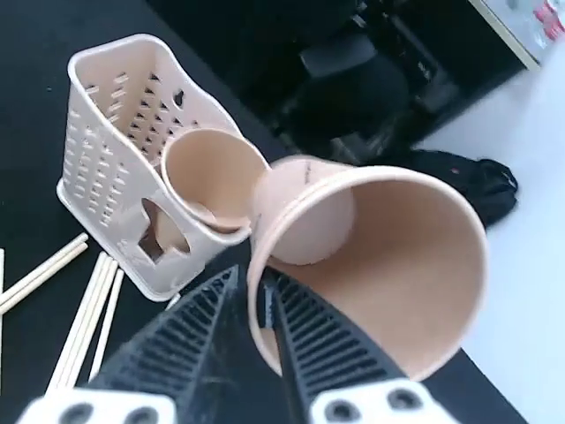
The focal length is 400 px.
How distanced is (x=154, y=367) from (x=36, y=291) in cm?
27.7

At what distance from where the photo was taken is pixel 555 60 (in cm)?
113.0

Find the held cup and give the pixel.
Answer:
(388, 266)

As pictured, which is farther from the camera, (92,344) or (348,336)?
(92,344)

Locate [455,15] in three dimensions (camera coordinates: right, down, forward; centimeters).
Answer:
(54.8, -58.4, 123.1)

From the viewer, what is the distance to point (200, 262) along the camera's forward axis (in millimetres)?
299

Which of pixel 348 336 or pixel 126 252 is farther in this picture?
pixel 126 252

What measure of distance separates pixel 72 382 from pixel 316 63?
0.71m

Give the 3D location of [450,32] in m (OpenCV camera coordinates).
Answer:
(0.548, -0.550, 1.271)

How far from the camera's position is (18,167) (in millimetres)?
340

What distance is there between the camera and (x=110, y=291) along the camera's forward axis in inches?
13.26

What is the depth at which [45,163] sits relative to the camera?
0.35 m

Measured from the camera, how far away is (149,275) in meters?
0.34

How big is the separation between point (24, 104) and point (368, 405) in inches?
15.69

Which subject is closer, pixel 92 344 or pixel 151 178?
pixel 151 178

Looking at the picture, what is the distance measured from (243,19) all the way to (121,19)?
32.8cm

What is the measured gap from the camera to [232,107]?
0.48 meters

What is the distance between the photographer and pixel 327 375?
88mm
